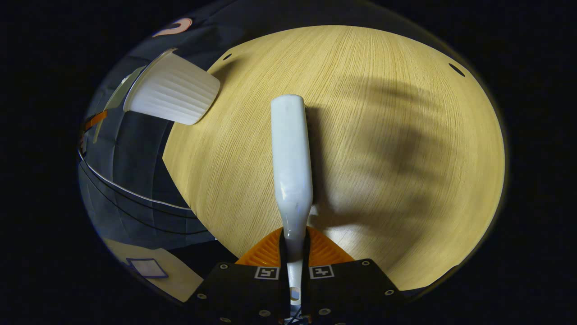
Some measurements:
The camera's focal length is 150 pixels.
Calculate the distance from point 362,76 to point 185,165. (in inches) 14
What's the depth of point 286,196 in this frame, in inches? 4
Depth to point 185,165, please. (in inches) 10
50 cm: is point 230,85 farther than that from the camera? nope
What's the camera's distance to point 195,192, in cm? 24
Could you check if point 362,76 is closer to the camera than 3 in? nope
